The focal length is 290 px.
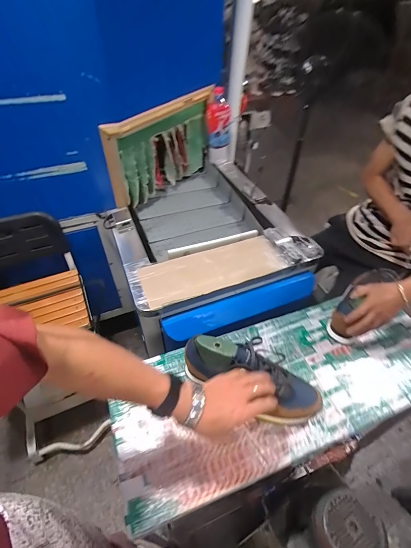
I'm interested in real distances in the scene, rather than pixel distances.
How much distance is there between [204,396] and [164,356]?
30.3cm

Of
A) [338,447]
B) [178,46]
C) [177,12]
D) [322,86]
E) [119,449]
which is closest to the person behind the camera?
[119,449]

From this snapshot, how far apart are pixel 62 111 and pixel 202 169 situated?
25.57 inches

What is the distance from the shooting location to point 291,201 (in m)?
2.625

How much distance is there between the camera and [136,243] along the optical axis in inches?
39.52

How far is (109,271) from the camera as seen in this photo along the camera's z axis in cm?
129.7

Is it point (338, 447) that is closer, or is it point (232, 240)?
point (232, 240)

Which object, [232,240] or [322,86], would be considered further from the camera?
[322,86]

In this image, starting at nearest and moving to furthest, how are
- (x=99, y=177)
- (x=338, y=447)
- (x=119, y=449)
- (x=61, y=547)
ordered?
(x=61, y=547) → (x=119, y=449) → (x=99, y=177) → (x=338, y=447)

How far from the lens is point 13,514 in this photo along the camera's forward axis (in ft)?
1.306

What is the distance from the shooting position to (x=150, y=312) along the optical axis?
2.519 ft

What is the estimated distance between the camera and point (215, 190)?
1266 millimetres

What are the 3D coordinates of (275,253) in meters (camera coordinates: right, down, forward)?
(0.218, -0.065, 0.908)

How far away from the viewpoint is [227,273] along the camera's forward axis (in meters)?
0.849

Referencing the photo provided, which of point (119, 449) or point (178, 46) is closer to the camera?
point (119, 449)

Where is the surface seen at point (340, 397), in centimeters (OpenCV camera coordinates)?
(31.5, 28.8, 67.5)

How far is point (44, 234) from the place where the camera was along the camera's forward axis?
3.235 ft

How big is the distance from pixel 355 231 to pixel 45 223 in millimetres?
1095

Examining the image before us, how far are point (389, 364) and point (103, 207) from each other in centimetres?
107.3

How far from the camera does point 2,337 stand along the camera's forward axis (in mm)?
266

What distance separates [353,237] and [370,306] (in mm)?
472

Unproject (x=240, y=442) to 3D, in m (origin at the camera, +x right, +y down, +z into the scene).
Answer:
(0.073, 0.351, 0.605)

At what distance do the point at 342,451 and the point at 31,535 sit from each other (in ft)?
3.728
